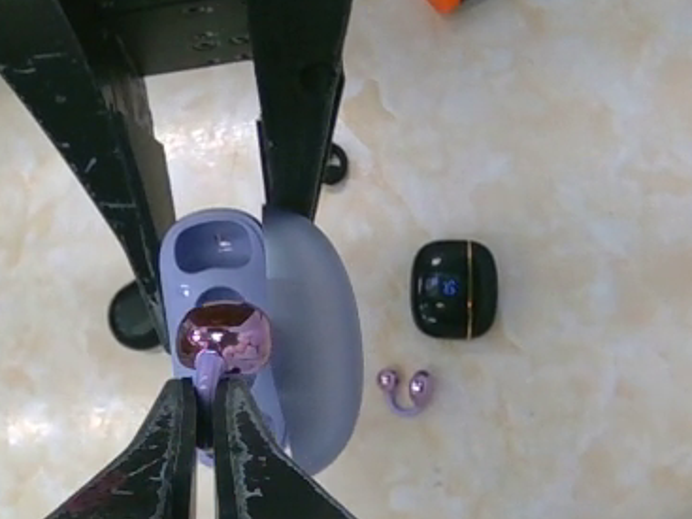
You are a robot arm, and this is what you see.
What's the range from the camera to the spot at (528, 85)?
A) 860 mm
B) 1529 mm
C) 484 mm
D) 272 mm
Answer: C
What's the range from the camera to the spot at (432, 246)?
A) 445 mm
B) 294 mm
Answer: A
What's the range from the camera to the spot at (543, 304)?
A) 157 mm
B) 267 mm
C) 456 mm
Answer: C
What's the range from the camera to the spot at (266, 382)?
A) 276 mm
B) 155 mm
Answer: B
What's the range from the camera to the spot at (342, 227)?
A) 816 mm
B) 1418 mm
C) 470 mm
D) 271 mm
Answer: C
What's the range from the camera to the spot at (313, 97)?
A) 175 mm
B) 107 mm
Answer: A
